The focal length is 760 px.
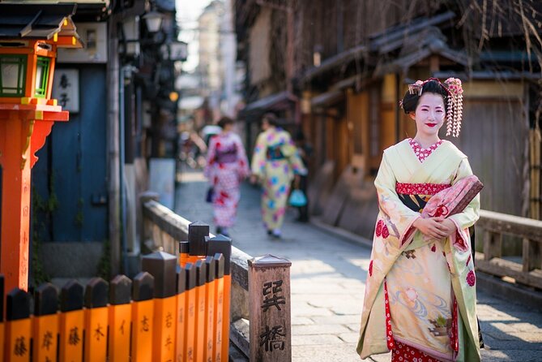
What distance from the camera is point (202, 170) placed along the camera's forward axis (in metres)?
46.2

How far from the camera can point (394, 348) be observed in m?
5.23

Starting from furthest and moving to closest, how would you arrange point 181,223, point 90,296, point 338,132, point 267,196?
point 338,132 > point 267,196 > point 181,223 > point 90,296

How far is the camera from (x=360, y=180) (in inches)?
620

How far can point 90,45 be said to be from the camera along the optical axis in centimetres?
992

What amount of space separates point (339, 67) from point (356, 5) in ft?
4.76

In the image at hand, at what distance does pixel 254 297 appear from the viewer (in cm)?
520

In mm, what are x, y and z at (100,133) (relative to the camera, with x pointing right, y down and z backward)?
(-2302, -638, -10219)

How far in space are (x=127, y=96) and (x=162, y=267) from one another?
8745mm

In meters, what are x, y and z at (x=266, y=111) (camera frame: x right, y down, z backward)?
(-0.14, -2.34, -25.67)

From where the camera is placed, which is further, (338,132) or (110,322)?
(338,132)

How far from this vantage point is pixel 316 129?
2248 centimetres

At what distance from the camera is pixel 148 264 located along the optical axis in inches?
169

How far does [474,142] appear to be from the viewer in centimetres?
1207

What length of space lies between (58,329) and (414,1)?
8165 millimetres

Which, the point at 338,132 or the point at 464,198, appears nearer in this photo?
the point at 464,198

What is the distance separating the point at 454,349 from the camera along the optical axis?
5039mm

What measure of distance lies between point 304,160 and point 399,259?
1252cm

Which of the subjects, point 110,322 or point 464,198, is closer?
point 110,322

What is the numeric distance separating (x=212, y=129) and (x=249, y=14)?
355 inches

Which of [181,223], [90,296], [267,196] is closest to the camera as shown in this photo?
[90,296]

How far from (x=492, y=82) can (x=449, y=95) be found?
7.09 meters

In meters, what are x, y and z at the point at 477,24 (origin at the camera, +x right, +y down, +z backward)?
(3.23, -2.43, -11.84)
